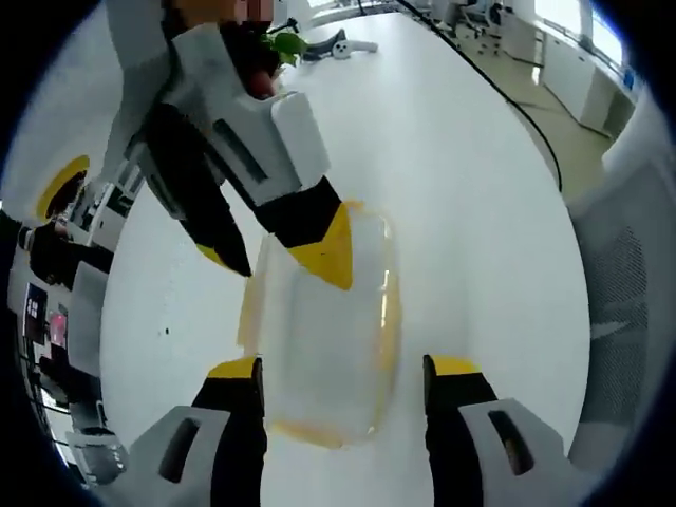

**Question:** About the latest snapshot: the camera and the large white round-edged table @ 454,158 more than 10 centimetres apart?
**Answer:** Yes.

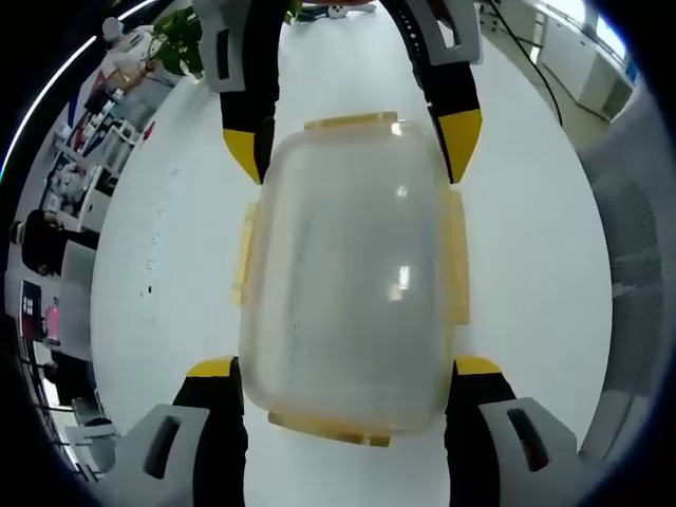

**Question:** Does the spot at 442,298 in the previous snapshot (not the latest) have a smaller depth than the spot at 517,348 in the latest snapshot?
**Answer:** No.

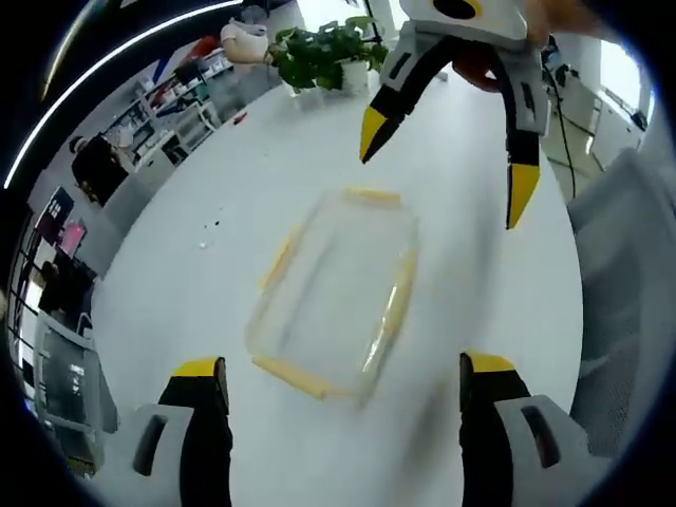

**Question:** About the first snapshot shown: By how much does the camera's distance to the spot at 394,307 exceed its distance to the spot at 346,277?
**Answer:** 8.8 centimetres.

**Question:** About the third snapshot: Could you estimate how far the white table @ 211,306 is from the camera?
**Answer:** 27.7 centimetres.

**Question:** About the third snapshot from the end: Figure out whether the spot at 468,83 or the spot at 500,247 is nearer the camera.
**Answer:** The spot at 500,247.

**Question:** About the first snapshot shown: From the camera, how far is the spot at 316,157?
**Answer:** 6.9 centimetres.

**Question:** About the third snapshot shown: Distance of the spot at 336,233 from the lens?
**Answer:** 29.0 centimetres.

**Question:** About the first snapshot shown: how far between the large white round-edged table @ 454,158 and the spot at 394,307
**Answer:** 19.9 centimetres.

